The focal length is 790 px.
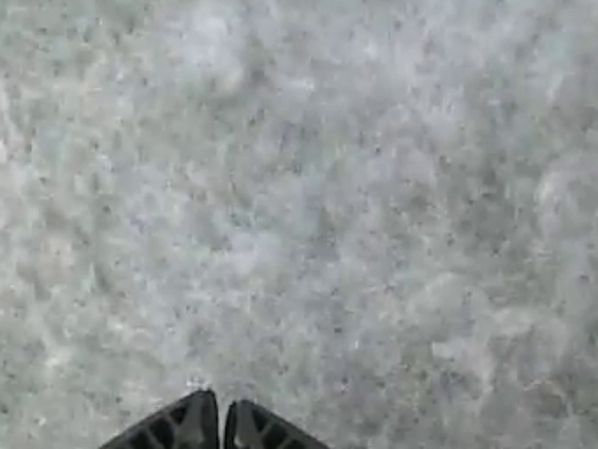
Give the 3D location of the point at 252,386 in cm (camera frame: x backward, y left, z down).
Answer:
(-13.6, 0.8, 2.8)

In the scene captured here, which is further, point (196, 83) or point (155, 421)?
point (196, 83)

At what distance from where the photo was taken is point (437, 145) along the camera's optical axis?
0.148 m

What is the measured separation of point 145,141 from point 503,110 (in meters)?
0.066

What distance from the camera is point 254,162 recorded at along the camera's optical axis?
14.4cm

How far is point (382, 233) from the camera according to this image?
0.472ft

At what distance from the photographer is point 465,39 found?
0.153 metres

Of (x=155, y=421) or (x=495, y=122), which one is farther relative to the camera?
(x=495, y=122)

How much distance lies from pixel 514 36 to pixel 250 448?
0.092 meters

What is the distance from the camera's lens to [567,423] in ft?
0.458

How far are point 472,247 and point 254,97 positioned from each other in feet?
0.158

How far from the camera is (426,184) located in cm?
14.7

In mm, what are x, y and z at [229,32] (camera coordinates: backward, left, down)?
(-149, 13, -35)

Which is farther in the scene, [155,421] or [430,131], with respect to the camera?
[430,131]

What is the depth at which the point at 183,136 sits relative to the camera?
14.4 cm

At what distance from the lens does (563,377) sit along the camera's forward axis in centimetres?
14.1

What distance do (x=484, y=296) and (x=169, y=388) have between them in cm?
5.8

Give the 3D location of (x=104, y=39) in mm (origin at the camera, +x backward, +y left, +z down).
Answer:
(-146, 35, -33)

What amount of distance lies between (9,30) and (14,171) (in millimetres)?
26

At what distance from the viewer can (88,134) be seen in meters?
0.143

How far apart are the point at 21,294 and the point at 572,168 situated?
0.333 feet
